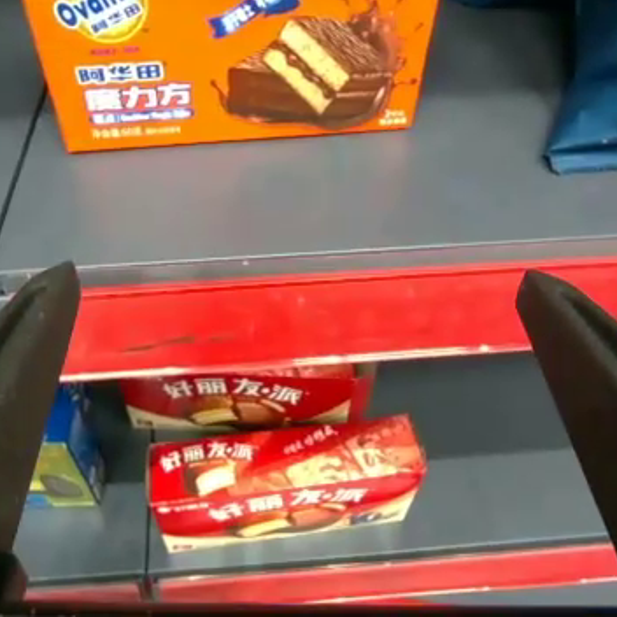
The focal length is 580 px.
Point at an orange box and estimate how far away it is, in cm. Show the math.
Pixel: (228, 56)
Edges: (44, 70), (423, 70)
Apparent size = 423 - 44 = 379 px
Actual size ≈ 17.8 cm
Depth = focal length · actual size / apparent size = 580 · 17.8 / 379 = 27.2 cm
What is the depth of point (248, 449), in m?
0.537
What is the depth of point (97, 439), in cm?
65.1
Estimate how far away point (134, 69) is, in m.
0.262
